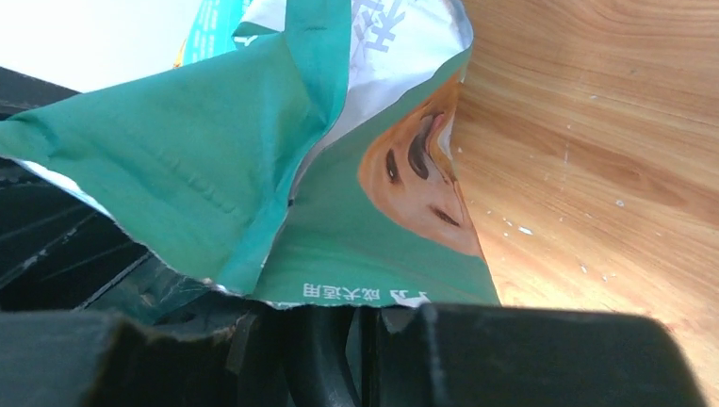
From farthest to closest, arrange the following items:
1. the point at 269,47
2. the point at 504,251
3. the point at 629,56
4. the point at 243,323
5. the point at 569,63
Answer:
the point at 504,251
the point at 569,63
the point at 629,56
the point at 269,47
the point at 243,323

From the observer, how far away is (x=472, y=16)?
0.269 m

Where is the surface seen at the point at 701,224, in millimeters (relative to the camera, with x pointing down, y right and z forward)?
(9, 151, 185)

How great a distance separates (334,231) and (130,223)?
0.044 meters

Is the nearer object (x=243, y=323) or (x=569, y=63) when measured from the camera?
(x=243, y=323)

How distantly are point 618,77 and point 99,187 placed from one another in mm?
231

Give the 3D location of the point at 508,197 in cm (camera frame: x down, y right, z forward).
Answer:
(-0.4, 9.3, 25.7)

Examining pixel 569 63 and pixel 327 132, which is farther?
pixel 569 63

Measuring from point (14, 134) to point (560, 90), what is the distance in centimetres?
24.2

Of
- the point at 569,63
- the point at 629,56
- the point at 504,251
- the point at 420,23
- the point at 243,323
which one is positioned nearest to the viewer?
the point at 243,323

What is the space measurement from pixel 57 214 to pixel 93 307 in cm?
3.0

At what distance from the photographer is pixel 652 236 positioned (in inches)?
7.85

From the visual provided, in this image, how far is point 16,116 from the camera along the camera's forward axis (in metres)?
0.067

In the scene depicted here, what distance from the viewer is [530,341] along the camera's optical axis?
0.108 ft

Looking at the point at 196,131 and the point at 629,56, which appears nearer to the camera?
the point at 196,131

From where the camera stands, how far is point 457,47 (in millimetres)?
140

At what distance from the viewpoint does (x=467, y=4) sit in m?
0.271

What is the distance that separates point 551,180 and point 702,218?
0.069 meters

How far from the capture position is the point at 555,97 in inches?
9.07

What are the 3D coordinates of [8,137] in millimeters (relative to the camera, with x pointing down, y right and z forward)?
(-11, -59, 64)

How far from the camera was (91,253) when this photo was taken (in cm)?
9.9

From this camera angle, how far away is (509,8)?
248mm
